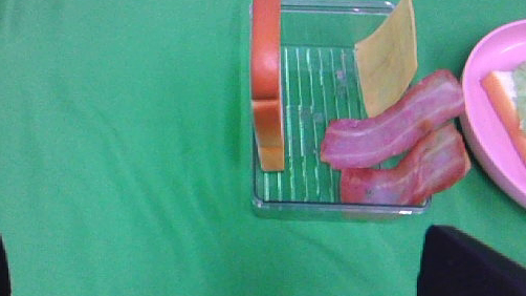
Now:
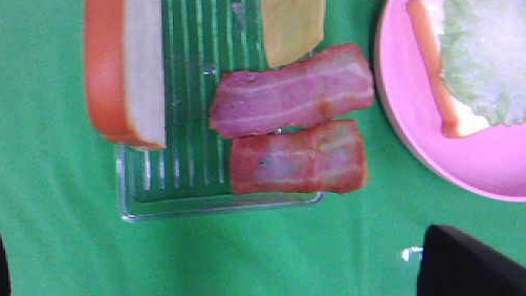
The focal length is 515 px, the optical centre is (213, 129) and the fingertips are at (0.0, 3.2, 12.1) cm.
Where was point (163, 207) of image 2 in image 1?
[284, 206]
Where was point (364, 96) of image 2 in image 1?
[457, 104]
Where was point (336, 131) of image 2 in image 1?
[437, 137]
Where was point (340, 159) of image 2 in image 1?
[443, 159]
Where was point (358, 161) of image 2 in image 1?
[460, 153]
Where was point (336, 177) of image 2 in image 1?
[441, 176]
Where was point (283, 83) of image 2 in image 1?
[383, 124]
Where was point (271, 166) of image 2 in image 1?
[377, 196]
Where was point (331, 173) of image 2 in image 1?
[435, 175]
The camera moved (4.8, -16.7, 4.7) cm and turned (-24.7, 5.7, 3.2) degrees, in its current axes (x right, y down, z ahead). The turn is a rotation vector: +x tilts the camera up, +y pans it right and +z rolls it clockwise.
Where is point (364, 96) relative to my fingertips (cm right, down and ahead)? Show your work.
Match in image 1: (457, 104)
Lens distortion: small
Corrected for the turn = (457, 104) rotated by (24.7, -5.7, -3.2) degrees = (414, -146)
Parallax in y = -146 - 96 = -242 px
Pixels from centre = -146 - 129 = -275 px
Depth = (focal length · move down - pixels from centre · move ahead) / parallax = (515 · (-16.7) - (-275) · 4.7) / (-242) = (-8600.5 - (-1292.5)) / (-242) = -7308 / (-242) = 30.2 cm
Right of the camera = (x - centre x) · depth / focal length = (364 - 213) · 30.2 / 515 = 8.9 cm
Down from the camera = (y - centre y) · depth / focal length = (96 - 129) · 30.2 / 515 = -1.9 cm
Offset = (right, down, depth) - fingertips = (8.9, -1.9, 30.2) - (0.0, 3.2, 12.1) = (8.9, -5.1, 18.1) cm
If I closed now, would that point be between the fingertips? no
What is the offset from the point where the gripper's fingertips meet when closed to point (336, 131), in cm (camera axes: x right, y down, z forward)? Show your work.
Match in image 1: (437, 137)
Lens distortion: small
Corrected for the turn = (437, 137) rotated by (24.7, -5.7, -3.2) degrees = (390, -106)
Parallax in y = -106 - 131 = -237 px
Pixels from centre = -106 - 129 = -235 px
Depth = (focal length · move down - pixels from centre · move ahead) / parallax = (515 · (-16.7) - (-235) · 4.7) / (-237) = (-8600.5 - (-1104.5)) / (-237) = -7496 / (-237) = 31.6 cm
Right of the camera = (x - centre x) · depth / focal length = (336 - 213) · 31.6 / 515 = 7.5 cm
Down from the camera = (y - centre y) · depth / focal length = (131 - 129) · 31.6 / 515 = 0.1 cm
Offset = (right, down, depth) - fingertips = (7.5, 0.1, 31.6) - (0.0, 3.2, 12.1) = (7.5, -3.1, 19.5) cm
If I closed now, would that point be between the fingertips? no
